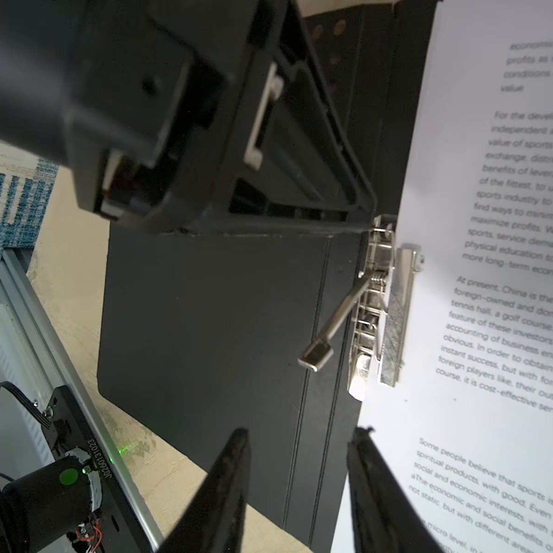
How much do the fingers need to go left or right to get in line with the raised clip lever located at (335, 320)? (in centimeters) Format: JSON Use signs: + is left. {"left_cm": -1.8}
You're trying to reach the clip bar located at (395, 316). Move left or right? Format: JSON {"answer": "right"}
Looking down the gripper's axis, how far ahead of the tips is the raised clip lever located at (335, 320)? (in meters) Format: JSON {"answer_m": 0.057}
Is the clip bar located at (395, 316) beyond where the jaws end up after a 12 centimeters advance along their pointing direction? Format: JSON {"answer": false}
